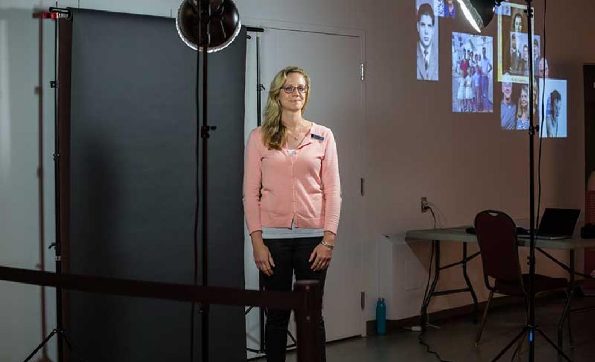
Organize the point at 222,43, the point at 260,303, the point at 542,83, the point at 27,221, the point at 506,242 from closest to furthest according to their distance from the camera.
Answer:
1. the point at 260,303
2. the point at 222,43
3. the point at 27,221
4. the point at 506,242
5. the point at 542,83

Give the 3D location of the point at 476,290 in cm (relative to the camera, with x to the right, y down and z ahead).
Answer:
(147, 90, 664)

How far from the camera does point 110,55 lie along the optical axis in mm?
4379

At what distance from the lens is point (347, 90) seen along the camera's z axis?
18.5 feet

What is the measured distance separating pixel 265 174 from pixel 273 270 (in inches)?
18.3

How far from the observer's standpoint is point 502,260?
525 centimetres

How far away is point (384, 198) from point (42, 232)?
2.60 meters

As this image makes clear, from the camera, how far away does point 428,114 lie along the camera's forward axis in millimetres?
6312

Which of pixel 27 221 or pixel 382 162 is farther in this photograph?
pixel 382 162

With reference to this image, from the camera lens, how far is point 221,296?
233 cm

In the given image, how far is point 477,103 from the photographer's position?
6730 millimetres

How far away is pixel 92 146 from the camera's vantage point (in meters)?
4.33

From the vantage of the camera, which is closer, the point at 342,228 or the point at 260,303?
the point at 260,303

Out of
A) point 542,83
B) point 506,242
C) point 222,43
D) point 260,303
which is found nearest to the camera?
point 260,303

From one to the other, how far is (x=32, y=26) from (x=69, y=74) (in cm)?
31

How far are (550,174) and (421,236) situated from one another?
7.20ft

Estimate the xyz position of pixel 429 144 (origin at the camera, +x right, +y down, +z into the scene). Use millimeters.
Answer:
(1038, -285, 6324)

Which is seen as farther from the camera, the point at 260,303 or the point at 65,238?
the point at 65,238

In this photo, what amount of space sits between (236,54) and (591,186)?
3868 millimetres

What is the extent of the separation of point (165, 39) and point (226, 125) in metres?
0.62

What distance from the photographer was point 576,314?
656cm

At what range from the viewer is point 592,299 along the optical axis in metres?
7.21

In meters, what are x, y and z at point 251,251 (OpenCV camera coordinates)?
(-0.29, 0.45, 5.13)
